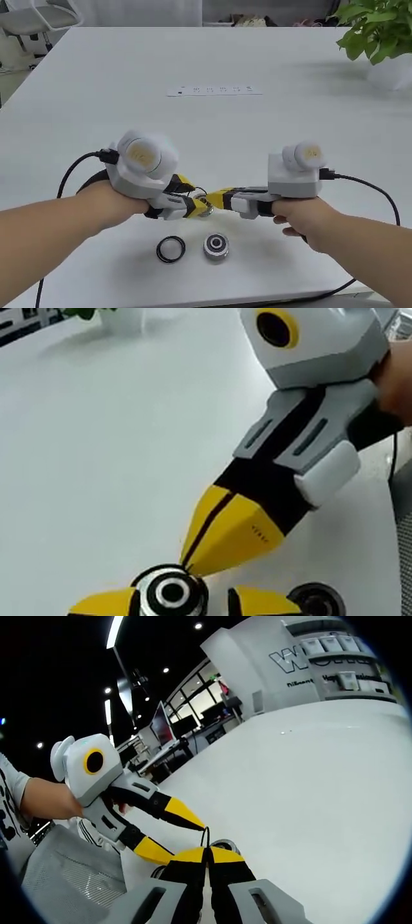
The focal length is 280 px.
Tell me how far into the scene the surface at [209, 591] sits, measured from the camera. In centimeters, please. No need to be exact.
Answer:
17 cm.
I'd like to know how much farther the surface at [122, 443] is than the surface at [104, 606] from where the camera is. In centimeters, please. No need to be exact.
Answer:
21 cm.
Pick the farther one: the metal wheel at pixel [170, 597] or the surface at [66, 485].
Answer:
The surface at [66, 485].
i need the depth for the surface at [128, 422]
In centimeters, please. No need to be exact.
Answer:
33 cm.
